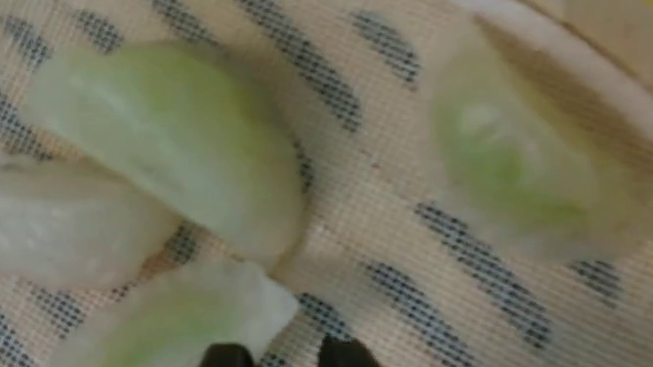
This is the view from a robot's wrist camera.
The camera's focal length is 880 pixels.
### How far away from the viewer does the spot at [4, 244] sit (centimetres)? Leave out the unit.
19

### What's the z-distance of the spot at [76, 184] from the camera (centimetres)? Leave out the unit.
18

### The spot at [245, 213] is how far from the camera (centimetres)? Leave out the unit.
17

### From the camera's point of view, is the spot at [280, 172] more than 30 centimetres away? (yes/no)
no

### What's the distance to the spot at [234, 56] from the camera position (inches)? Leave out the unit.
7

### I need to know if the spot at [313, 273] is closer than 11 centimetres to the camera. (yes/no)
no

